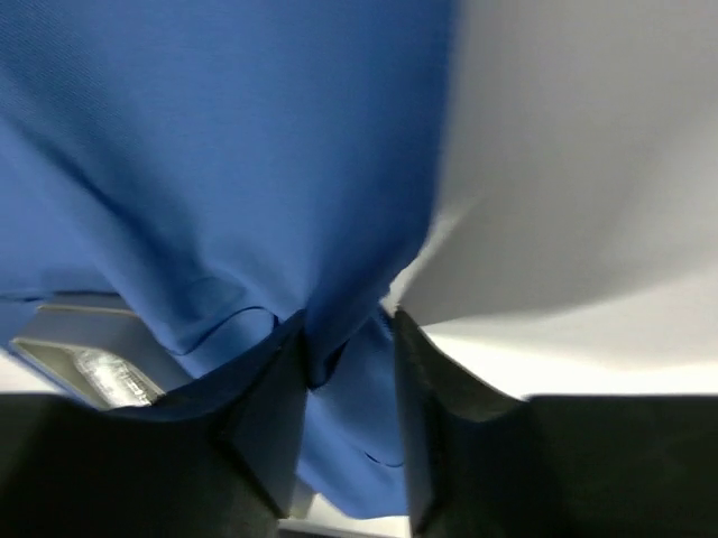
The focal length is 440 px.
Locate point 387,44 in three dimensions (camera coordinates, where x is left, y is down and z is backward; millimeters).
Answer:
(-4, -41, -82)

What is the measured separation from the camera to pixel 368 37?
82mm

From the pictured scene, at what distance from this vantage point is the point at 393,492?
22.2 cm

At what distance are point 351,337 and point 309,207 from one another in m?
0.047

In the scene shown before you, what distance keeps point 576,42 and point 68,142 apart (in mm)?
135

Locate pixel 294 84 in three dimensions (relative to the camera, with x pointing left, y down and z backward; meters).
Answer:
(0.016, -0.039, -0.093)

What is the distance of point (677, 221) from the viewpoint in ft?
0.294

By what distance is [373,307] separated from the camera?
133 mm

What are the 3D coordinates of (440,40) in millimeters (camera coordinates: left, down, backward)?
(-13, -40, -78)

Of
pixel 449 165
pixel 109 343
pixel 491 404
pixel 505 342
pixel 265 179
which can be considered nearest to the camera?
pixel 491 404

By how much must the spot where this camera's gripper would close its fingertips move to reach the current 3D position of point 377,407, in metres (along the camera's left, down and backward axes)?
(-0.009, 0.035, -0.017)

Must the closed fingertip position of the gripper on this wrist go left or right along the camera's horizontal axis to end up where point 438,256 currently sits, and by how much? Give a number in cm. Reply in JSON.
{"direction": "right", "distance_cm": 2.4}

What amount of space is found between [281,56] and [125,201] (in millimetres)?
80

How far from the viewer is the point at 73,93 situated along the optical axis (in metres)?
0.116

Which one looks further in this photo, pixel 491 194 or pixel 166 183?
pixel 166 183

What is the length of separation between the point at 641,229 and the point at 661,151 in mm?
19

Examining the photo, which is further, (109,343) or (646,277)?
(109,343)

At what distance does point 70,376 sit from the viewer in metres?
0.212

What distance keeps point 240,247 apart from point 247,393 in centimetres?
6.9

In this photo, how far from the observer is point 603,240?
0.098 m

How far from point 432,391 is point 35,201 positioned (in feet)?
0.519

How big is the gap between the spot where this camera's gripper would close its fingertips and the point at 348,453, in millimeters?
88

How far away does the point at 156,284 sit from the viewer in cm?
15.3

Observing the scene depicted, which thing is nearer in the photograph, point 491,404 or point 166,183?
point 491,404

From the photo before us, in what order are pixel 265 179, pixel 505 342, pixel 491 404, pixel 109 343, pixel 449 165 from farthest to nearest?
pixel 109 343 → pixel 505 342 → pixel 265 179 → pixel 449 165 → pixel 491 404

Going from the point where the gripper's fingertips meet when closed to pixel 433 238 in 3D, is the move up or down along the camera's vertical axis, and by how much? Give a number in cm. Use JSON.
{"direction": "up", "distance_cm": 2.6}

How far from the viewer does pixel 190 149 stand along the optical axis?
4.59 inches
